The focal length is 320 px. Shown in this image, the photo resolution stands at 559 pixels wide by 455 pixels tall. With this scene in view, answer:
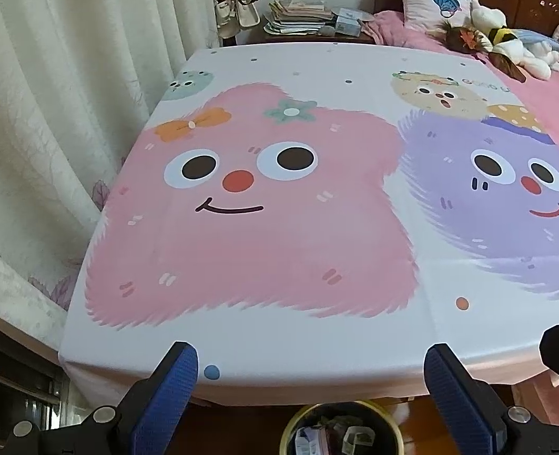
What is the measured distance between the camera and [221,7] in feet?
3.458

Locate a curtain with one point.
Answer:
(33, 60)

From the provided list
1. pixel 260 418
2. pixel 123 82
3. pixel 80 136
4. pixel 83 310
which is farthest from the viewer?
pixel 260 418

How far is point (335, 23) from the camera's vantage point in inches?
45.80

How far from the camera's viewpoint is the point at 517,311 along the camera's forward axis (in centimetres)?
24.3

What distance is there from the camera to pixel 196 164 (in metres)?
0.399

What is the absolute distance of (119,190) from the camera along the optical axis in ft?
1.267

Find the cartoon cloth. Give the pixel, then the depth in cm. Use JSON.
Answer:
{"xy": [297, 218], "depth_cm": 33.1}

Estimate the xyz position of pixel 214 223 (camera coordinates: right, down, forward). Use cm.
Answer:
(-6.8, -0.5, 33.6)

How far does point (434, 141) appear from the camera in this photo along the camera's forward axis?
1.318ft

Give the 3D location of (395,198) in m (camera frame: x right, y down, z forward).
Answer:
(0.126, -0.033, 0.339)

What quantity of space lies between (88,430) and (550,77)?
1756 mm

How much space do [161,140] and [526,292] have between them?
1.647 ft

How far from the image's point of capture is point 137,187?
38.5cm

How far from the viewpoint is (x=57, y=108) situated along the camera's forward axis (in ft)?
1.125

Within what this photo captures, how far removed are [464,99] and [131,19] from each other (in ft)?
2.030

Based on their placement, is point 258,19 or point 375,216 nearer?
point 375,216

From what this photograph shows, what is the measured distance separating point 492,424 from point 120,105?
0.619m

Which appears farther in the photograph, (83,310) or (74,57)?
(74,57)
